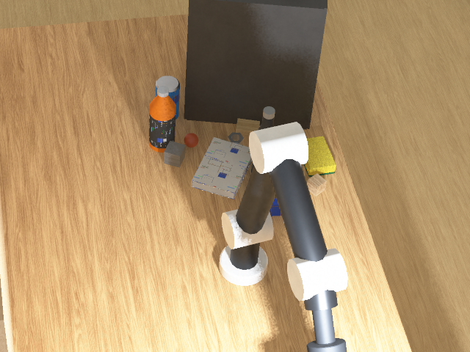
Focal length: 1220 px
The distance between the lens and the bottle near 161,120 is 10.5 ft.
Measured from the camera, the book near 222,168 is 10.6 ft away.
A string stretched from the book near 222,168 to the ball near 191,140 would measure 0.4 ft.
